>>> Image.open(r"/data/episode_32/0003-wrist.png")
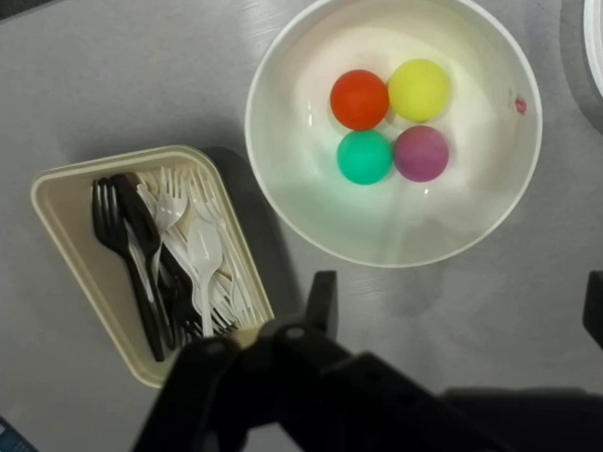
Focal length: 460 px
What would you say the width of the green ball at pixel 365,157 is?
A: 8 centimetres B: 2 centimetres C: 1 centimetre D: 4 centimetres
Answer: D
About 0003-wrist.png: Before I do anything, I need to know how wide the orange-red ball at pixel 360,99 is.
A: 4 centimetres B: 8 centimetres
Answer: A
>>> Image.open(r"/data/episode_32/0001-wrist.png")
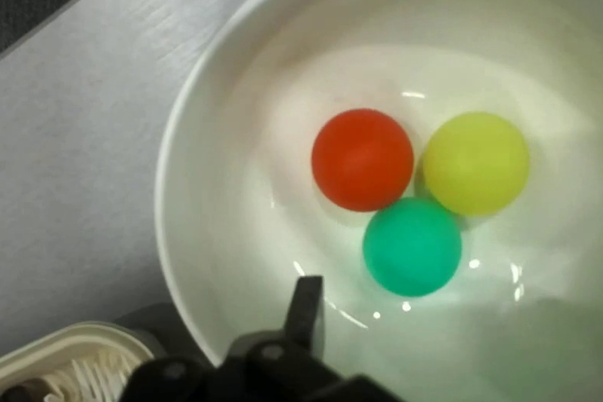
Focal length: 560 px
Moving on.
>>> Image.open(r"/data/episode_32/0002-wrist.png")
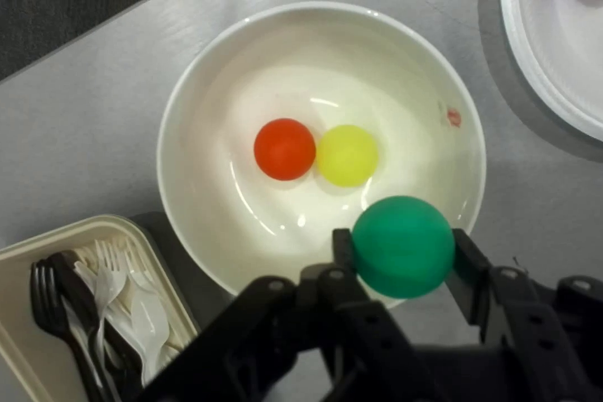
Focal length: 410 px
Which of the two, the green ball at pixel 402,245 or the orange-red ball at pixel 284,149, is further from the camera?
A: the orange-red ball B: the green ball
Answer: A
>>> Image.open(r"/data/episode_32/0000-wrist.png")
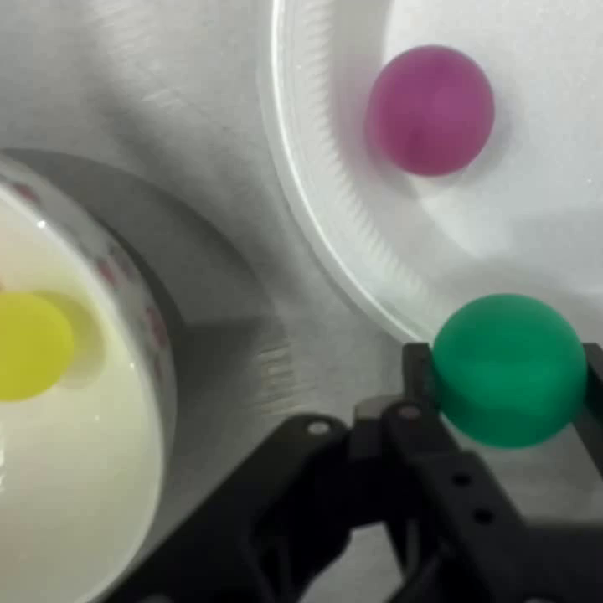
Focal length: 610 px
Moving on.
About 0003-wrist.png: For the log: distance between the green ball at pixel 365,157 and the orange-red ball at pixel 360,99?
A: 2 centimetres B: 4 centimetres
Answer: B
